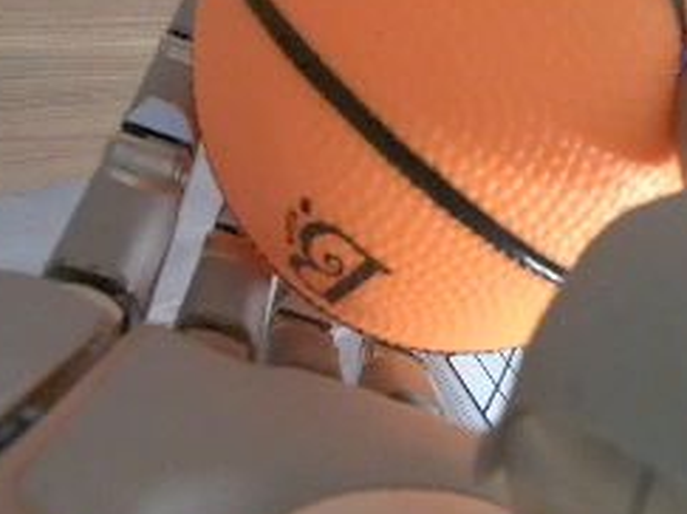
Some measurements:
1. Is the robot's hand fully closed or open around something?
It is open around a ball rather than fully closed.
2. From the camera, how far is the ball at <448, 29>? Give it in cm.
8.8 centimeters
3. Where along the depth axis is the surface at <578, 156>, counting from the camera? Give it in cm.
8.8 centimeters
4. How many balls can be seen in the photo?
There is one ball.
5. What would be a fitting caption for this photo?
A grey robotic hand with jointed fingers around an orange ball with a black stripe.
